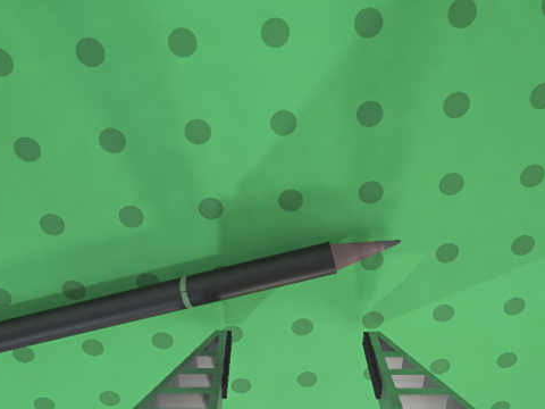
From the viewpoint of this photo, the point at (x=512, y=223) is 14.2 centimetres away.
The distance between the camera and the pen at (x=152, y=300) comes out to 14.0 centimetres.
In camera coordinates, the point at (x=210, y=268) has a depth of 14.5 centimetres.
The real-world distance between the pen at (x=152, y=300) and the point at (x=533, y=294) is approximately 11.2 centimetres.
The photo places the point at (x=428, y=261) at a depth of 14.6 centimetres.
